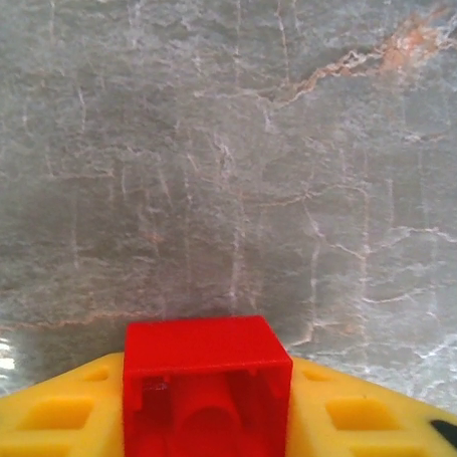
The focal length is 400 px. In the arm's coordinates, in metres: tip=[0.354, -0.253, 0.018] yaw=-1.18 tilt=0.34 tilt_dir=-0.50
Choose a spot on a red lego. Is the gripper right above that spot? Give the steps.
Red lego: pixel (207, 365)
Going straight down, the gripper lands at: (205, 376)
Gap right in the picture ≈ -0.004 m
Gap up in the picture ≈ 0.015 m
Picture right, in the arm's axes = (cos(yaw), sin(yaw)) = (cos(-1.18), sin(-1.18)) = (0.381, -0.925)
Picture up, in the arm's axes = (-sin(yaw), cos(yaw)) = (0.925, 0.381)
Move = gap right * picture right + gap up * picture up = -0.004 * (0.381, -0.925) + 0.015 * (0.925, 0.381) = (0.012, 0.009) m
Goal = tip + move = (0.354, -0.253) + (0.012, 0.009) = (0.366, -0.244) m
Length of the move = sqrt(0.012^2 + 0.009^2) = 0.015 m
Lined up (within 0.02 m)? 0.015 < 0.02, so yes
